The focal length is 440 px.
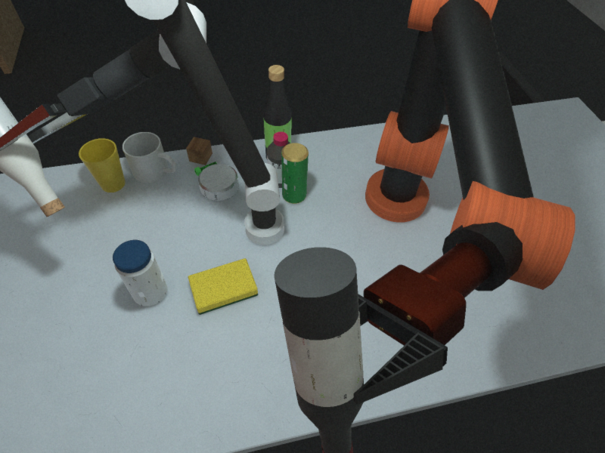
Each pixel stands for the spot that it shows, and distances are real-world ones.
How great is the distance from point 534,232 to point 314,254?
0.280 m

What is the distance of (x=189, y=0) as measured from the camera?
7.311 ft

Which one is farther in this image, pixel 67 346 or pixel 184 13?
pixel 67 346

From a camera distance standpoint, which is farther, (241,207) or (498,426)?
(498,426)

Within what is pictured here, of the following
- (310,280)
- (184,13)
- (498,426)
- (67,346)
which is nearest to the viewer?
(310,280)

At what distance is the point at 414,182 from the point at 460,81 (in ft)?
1.054

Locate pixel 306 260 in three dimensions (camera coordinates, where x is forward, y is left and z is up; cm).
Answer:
(33.2, -0.3, -2.5)

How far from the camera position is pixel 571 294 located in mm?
836

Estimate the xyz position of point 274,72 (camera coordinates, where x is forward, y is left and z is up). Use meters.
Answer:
(0.850, 0.053, 0.298)

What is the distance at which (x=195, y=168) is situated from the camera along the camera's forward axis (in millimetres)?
984

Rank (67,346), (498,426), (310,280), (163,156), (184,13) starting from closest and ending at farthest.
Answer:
(310,280) → (184,13) → (67,346) → (163,156) → (498,426)

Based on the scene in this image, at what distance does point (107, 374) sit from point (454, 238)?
58.8 centimetres

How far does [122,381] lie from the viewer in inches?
28.19

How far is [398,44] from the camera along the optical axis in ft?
8.394

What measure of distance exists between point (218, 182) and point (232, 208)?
0.064 m

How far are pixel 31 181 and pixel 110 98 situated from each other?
0.599ft

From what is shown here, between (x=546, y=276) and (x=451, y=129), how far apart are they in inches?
8.75

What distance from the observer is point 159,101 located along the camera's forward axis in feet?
7.179

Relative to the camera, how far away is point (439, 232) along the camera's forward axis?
917 mm

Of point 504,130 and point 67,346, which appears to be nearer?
point 504,130

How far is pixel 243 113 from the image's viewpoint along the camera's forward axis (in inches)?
84.60

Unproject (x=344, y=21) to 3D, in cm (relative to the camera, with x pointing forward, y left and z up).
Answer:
(270.3, -25.8, 126.3)

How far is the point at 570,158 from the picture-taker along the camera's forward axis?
3.486 feet
